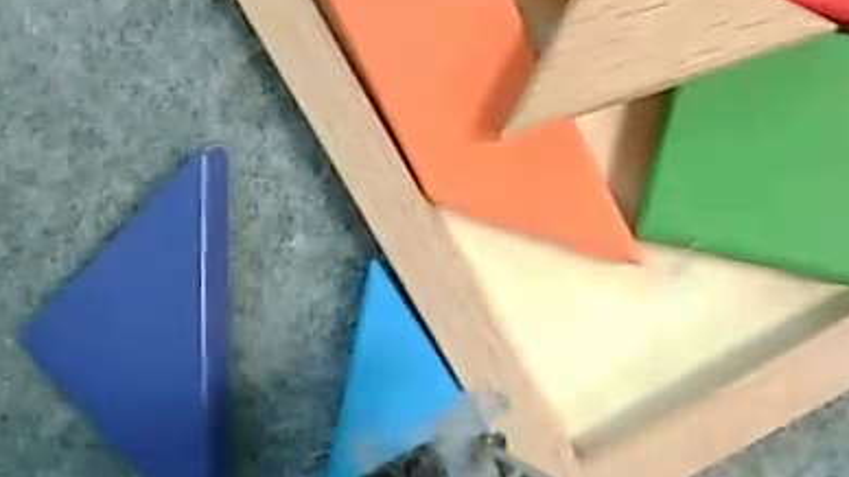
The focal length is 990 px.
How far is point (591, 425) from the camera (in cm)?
15.9
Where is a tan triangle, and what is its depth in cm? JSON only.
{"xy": [657, 16], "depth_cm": 14.0}
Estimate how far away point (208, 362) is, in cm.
16.1
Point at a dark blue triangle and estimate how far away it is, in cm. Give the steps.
Pixel: (128, 338)
Endpoints: (25, 345), (226, 345)
Span in pixels = 226 − 25 = 201 px
Real span ≈ 3.4 cm
Distance = focal length × real span / span in pixels = 990 × 3.4 / 201 = 16.7 cm
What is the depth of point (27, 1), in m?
0.171
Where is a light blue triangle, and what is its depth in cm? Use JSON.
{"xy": [399, 388], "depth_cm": 15.7}
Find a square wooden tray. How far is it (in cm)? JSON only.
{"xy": [629, 399], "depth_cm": 15.8}
